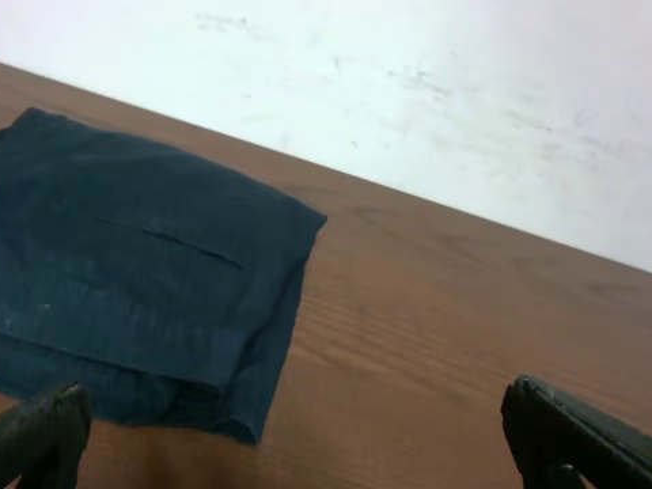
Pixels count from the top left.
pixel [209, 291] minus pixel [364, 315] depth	-8 cm
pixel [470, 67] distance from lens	51 cm
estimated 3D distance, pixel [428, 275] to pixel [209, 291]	24 cm
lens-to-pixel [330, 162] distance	58 cm
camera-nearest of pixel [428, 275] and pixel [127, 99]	pixel [428, 275]
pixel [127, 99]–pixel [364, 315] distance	42 cm
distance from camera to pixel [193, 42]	51 cm
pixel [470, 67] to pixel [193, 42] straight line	32 cm
